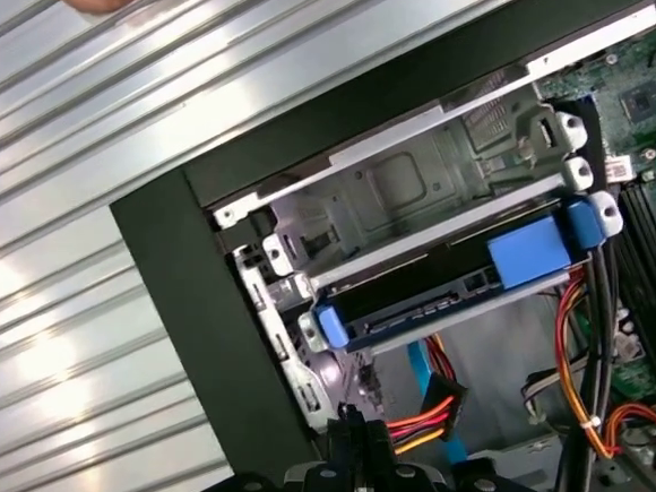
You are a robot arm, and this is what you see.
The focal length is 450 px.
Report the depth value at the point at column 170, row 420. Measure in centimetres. Depth: 37.9 cm.
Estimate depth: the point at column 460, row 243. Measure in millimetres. Estimated at 179 mm.
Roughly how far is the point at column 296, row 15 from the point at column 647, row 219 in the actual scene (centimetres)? Roughly 28.2 cm in a straight line.
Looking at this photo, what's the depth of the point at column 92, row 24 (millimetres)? Roughly 353 mm from the viewpoint.
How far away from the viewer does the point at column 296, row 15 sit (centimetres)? Depth: 33.1 cm.
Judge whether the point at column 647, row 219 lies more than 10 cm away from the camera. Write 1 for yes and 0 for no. 1
